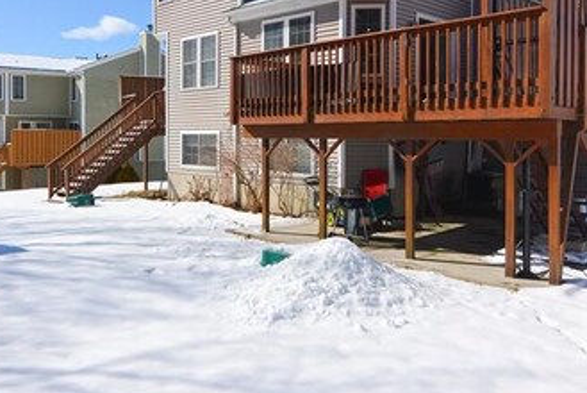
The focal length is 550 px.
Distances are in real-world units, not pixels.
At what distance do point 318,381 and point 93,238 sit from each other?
617cm

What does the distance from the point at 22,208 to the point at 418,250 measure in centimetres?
989

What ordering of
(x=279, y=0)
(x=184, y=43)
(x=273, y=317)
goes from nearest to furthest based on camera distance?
(x=273, y=317)
(x=279, y=0)
(x=184, y=43)

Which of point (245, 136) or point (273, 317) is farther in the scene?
point (245, 136)

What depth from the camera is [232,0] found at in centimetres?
1413

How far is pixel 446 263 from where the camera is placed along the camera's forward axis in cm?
862

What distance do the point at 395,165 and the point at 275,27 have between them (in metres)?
4.31

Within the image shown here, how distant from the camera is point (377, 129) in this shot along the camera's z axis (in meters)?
9.08

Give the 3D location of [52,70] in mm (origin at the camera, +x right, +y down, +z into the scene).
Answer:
(-14166, -7402, 30358)

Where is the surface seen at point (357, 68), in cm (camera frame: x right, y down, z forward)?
(98, -205, 895)

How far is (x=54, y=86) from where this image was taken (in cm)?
3084

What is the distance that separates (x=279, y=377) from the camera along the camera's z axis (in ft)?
14.6

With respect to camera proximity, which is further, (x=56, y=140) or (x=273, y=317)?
(x=56, y=140)

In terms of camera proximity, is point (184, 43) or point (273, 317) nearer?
point (273, 317)

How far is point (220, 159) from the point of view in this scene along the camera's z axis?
14.7 m

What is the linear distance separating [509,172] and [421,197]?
17.8 feet

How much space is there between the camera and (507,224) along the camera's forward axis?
7.79 metres

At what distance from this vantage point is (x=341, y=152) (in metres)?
12.3

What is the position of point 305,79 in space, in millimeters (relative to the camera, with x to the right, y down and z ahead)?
(186, -2048, 9634)

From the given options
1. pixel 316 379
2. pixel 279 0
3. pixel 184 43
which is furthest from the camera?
pixel 184 43

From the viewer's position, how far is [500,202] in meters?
13.3

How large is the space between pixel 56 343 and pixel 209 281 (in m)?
2.42

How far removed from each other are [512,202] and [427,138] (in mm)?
1571
